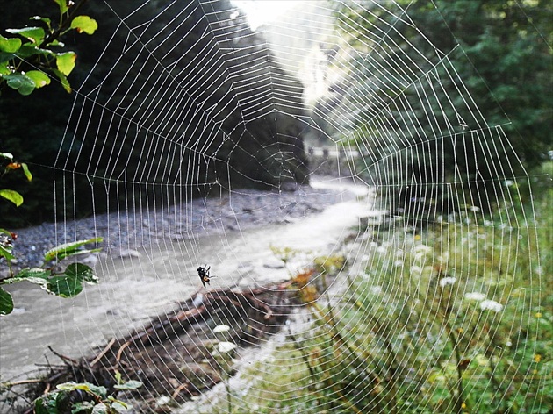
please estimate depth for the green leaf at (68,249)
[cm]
~50.2 cm.
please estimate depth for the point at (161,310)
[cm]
~73.9 cm.
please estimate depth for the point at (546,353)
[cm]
~75.1 cm.
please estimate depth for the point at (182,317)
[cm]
~72.5 cm.
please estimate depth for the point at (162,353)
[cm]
~69.3 cm.
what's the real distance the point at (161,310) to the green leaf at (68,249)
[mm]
~252 mm.
